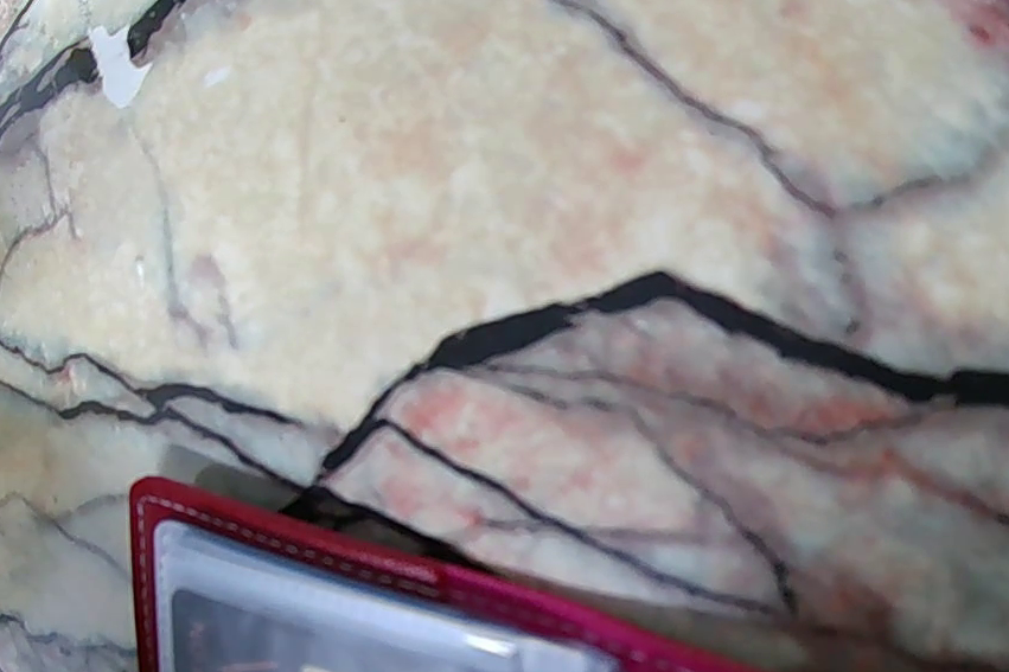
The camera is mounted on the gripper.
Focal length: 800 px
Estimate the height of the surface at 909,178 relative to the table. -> Relative to the table, the height of the surface at 909,178 is 0.0 centimeters.
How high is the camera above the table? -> The camera is 7.7 centimeters above the table.
